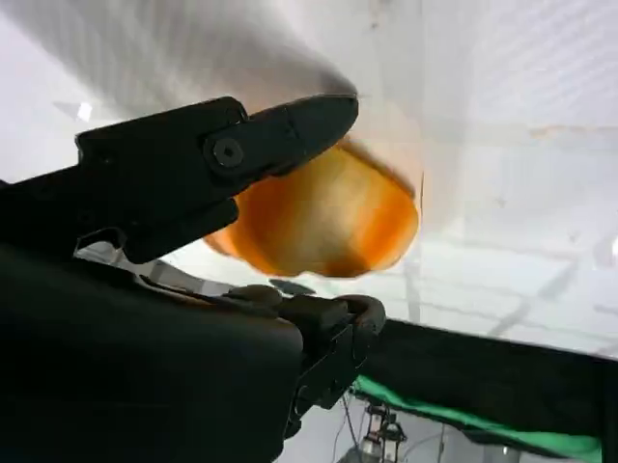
Q1. How far from pixel 501,203 is pixel 471,38?
a. 1.9 in b. 1.0 in c. 3.6 in
A1. c. 3.6 in

Q2. Need the closer of pixel 471,38 and pixel 513,202 to the camera.
a. pixel 471,38 b. pixel 513,202
A2. a. pixel 471,38

Q3. camera to pixel 531,263 distance pls
a. 4.6 in b. 8.4 in
A3. b. 8.4 in

Q4. Pixel 344,51 is how far from the camera?
a. 4.2 in b. 14.0 in c. 6.3 in d. 9.4 in
A4. a. 4.2 in

Q5. At what distance from the camera does pixel 190,67 appear?
a. 10.5 in b. 5.3 in c. 1.4 in d. 2.7 in
A5. b. 5.3 in

